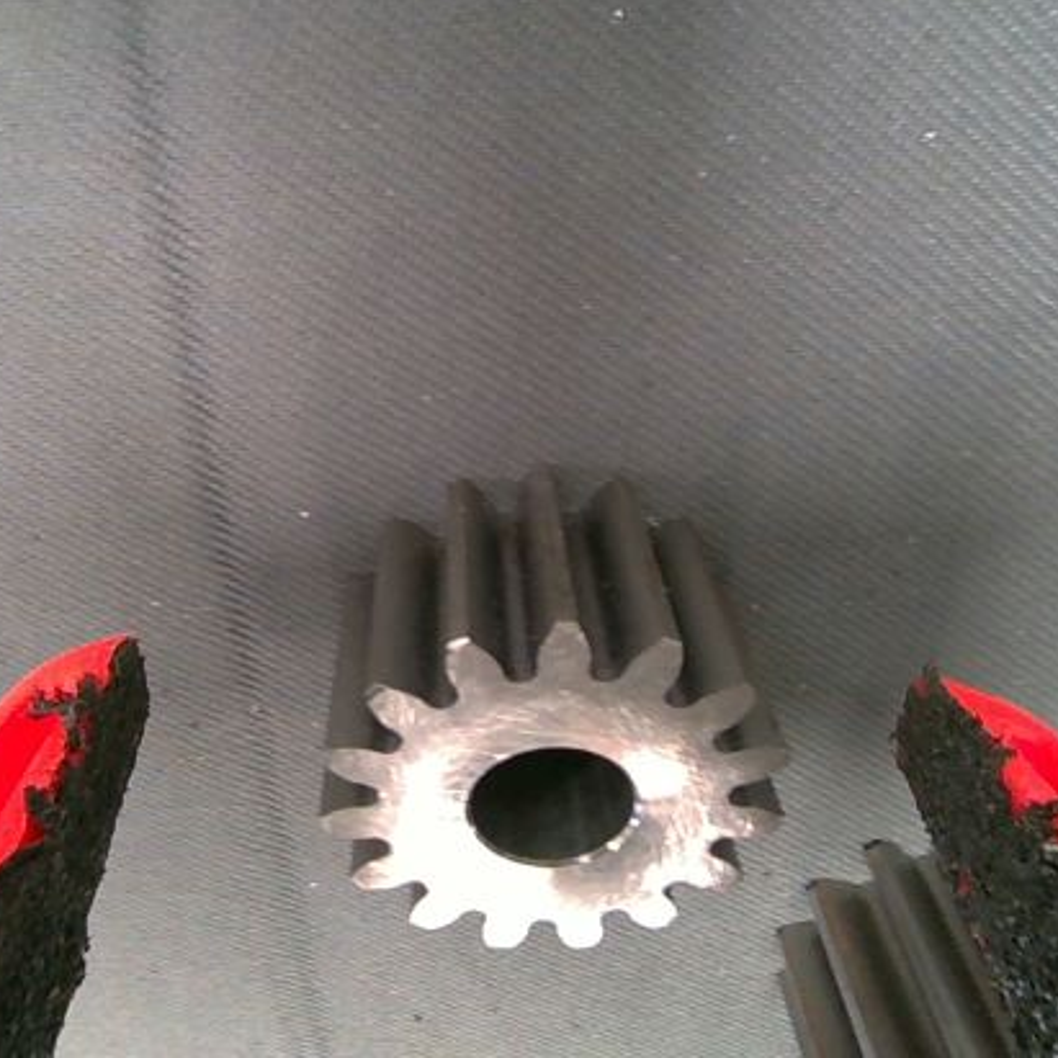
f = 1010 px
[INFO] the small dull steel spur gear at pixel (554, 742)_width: 3.7 centimeters
